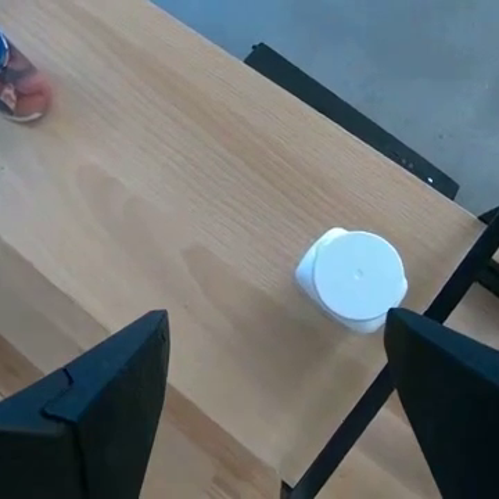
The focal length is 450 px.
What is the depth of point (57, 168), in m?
0.30
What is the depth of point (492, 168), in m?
1.27
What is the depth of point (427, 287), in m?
0.27
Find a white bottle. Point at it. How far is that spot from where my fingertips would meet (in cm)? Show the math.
Where the fingertips would meet: at (285, 326), depth ~ 10.9 cm
White bottle: at (352, 277), depth ~ 19.3 cm
Forward = object depth - fingertip depth = 19.3 - 10.9 = 8.4 cm
Right of the fingertips ~ 3.7 cm
Down from the fingertips ~ -0.6 cm
Distance = sqrt(forward**2 + right**2 + down**2) = sqrt(8.4**2 + 3.7**2 + (-0.6)**2) = 9.2 cm
